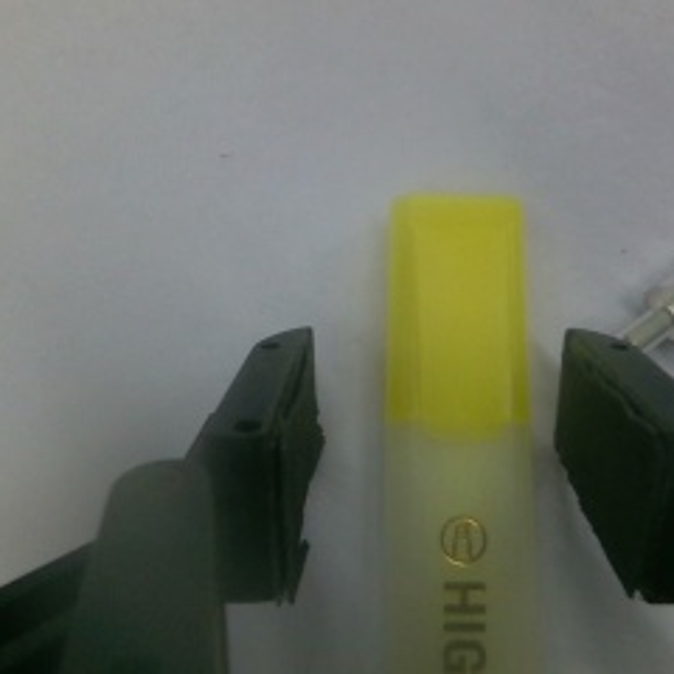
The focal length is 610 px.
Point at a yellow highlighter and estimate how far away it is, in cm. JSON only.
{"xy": [461, 540], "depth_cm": 9.6}
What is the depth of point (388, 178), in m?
0.119
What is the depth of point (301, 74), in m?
0.123
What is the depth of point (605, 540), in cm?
8.0
